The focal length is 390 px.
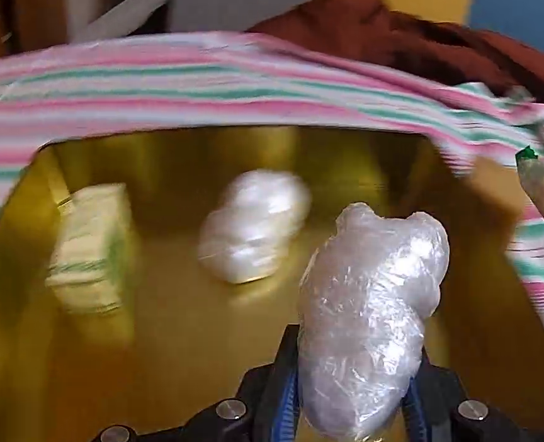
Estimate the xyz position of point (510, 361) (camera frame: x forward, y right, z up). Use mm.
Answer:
(156, 116, -71)

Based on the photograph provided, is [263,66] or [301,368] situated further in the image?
[263,66]

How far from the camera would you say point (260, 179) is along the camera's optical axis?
8.45 inches

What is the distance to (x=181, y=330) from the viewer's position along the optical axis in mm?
195

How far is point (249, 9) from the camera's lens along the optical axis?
0.849 meters

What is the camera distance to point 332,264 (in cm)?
10.5

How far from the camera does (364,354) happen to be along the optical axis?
3.43 inches

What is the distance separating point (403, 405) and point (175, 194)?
0.211 metres

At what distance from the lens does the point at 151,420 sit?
0.161m

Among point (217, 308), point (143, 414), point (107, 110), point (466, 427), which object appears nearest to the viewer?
point (466, 427)

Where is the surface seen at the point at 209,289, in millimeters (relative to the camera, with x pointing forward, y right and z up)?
(213, -36, -38)

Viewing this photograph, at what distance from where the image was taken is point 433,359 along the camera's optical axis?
0.604ft

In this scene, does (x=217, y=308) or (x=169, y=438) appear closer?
(x=169, y=438)

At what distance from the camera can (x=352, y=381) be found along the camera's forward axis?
84mm

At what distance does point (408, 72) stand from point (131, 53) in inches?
15.20

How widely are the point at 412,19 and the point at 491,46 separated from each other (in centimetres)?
14.3

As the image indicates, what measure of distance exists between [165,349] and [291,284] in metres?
0.079

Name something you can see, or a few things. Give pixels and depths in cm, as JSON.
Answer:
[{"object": "dark red garment", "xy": [422, 44], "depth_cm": 50.0}, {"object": "pale green packet", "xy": [90, 255], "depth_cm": 18.9}, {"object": "shiny gold tray", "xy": [43, 359], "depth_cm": 17.7}]
